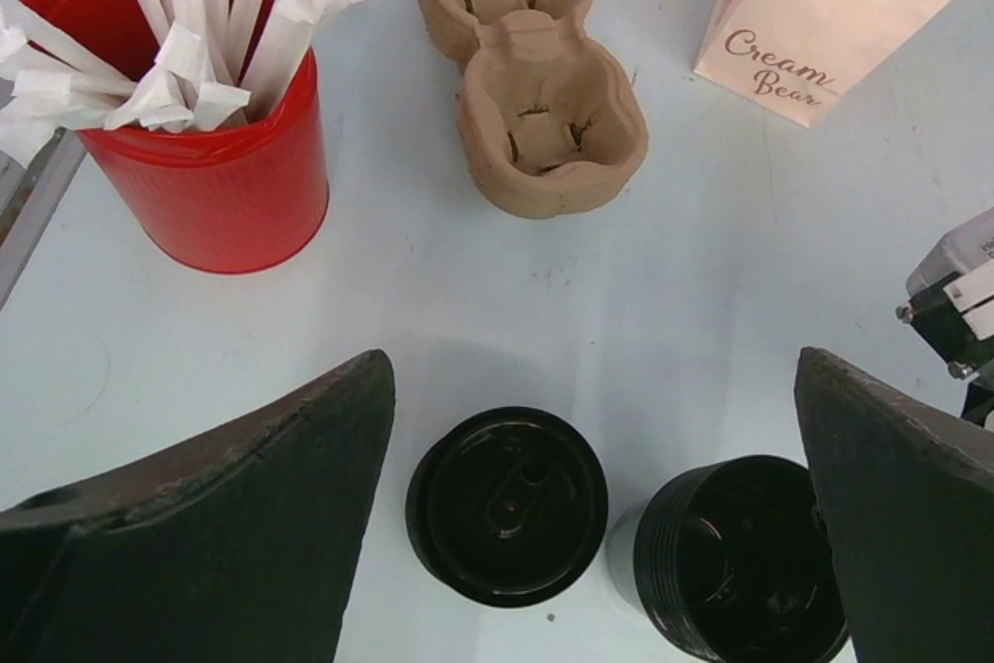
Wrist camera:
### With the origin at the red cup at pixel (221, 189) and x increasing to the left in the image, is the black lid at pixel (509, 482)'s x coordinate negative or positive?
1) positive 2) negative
2

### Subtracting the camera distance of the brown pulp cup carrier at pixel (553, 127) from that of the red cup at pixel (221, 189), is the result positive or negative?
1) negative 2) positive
1

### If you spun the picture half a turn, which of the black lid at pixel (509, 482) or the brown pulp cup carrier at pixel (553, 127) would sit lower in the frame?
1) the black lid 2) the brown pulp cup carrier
2

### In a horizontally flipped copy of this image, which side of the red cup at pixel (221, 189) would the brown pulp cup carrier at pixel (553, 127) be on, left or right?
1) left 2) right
1

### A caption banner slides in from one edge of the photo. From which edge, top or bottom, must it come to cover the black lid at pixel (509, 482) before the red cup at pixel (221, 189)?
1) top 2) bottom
2

